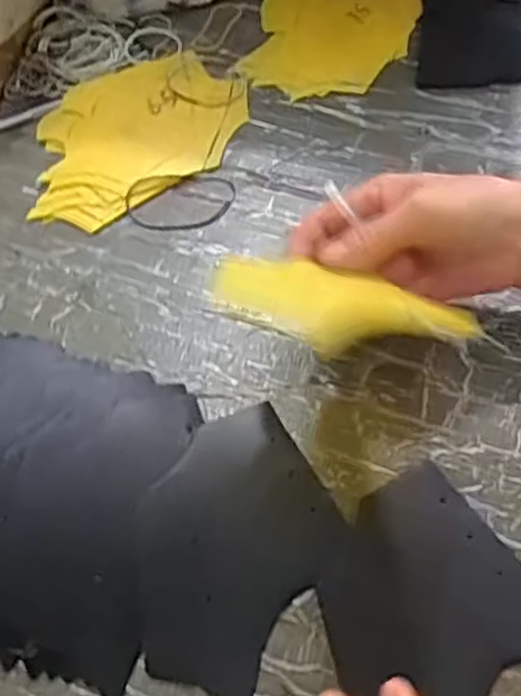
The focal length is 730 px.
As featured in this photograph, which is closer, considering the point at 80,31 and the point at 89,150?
the point at 89,150

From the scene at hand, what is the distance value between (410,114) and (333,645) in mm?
338

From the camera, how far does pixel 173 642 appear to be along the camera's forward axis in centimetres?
33.8

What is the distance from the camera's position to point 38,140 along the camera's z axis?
0.506m

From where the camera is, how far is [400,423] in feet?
1.272

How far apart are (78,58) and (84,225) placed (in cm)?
14.9

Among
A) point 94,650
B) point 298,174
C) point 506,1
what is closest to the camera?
point 94,650

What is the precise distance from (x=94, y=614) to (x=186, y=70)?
369 mm

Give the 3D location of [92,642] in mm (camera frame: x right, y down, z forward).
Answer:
(-78, 136, 341)

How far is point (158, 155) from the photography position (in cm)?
48.1

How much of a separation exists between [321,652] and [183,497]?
0.317 feet

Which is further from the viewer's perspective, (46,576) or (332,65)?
(332,65)

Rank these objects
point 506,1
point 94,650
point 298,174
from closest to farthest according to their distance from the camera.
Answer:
point 94,650 < point 298,174 < point 506,1

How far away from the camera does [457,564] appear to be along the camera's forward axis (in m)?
0.346

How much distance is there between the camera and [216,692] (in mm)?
330

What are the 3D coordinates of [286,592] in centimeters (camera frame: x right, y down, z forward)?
(1.2, 11.6, 34.7)

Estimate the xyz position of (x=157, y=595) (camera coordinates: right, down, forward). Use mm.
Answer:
(-48, 116, 345)

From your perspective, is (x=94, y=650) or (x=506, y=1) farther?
(x=506, y=1)

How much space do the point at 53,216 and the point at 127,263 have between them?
2.48 inches

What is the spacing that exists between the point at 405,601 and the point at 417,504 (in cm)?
4.7

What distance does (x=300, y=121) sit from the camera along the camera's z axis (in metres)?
0.497

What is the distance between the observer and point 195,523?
357 millimetres

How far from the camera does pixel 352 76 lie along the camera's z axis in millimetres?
506
